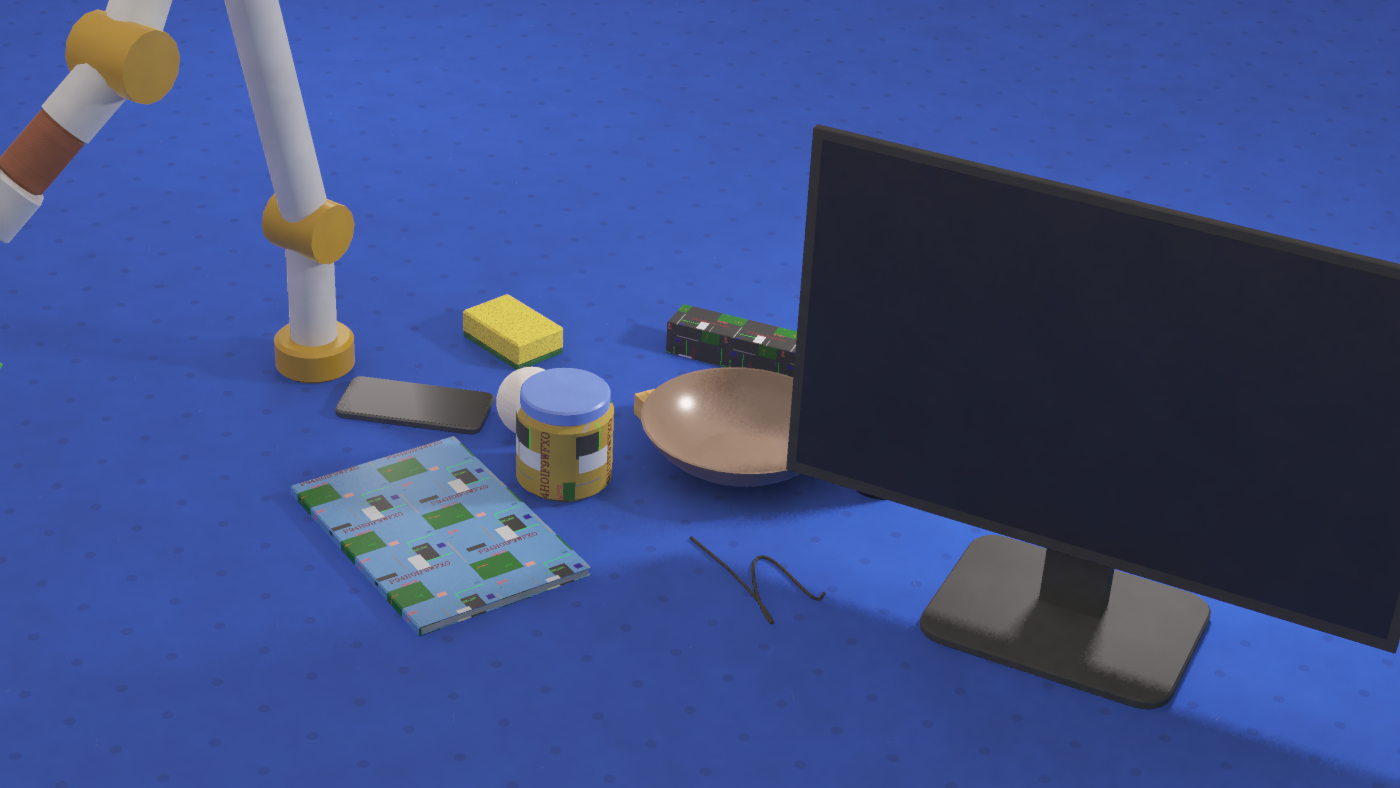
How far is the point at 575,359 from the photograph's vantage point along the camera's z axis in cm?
223.6

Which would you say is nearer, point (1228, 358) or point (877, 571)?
point (1228, 358)

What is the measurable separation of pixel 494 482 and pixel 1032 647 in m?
0.516

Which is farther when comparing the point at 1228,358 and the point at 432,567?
the point at 432,567

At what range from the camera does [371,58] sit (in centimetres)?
287.3

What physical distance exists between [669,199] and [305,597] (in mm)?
848

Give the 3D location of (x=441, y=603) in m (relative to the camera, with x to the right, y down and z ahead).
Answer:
(-0.218, 0.177, 1.860)

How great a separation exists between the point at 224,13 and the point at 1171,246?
1.690 m

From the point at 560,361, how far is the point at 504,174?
1.437 feet

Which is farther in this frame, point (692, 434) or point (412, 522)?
point (692, 434)

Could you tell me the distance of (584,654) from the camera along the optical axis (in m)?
1.825

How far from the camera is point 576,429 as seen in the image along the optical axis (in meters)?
1.973

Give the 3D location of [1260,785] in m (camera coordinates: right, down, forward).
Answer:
(0.439, 0.306, 1.723)

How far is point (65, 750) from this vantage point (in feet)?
5.557

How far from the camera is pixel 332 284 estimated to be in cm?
214.7

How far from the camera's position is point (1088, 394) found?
1.775m

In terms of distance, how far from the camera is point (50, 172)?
1728mm
